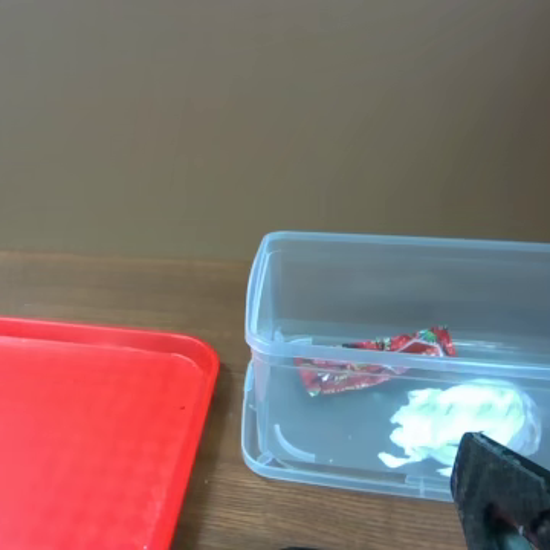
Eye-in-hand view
distance from camera to the small red printed wrapper (millimeters):
421
the small red printed wrapper left-right relation to gripper:
right
left/right shift for the large red plastic tray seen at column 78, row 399 (millimeters; positive means right):
-111
the large red plastic tray axial distance ahead of gripper (millimeters):
245
